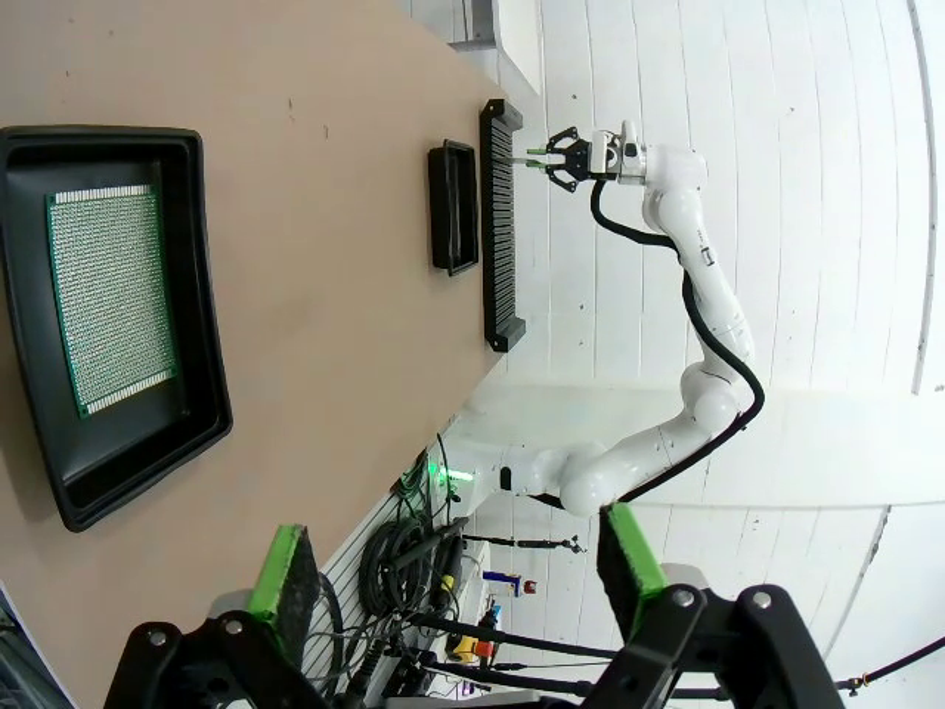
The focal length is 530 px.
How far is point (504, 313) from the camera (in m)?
1.060
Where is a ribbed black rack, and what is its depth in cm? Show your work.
Position in the image: (499, 118)
Edge pixels: (500, 99), (504, 352)
Apparent size = sqrt((504 - 500)^2 + (352 - 99)^2) = 253 px
Physical size: about 48.4 cm
Depth = focal length * physical size / apparent size = 530 * 48.4 / 253 = 101.4 cm
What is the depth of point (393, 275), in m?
0.616
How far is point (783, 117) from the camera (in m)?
1.735
